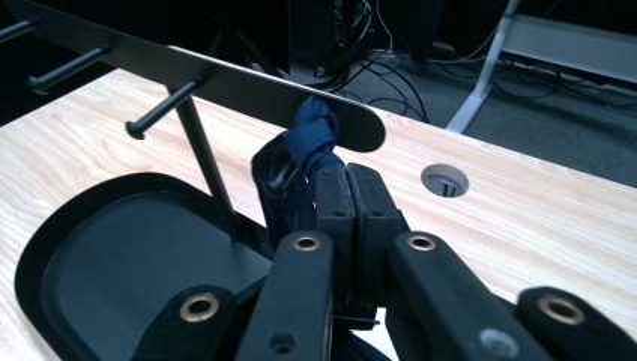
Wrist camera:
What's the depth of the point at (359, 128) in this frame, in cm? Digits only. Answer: 11.8
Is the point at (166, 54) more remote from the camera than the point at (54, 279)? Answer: no
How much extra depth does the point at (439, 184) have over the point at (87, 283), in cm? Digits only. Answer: 8.3
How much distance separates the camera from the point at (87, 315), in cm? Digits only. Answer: 26.2
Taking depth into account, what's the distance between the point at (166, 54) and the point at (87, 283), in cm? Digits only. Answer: 23.1
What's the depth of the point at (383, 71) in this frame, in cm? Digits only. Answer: 173.2
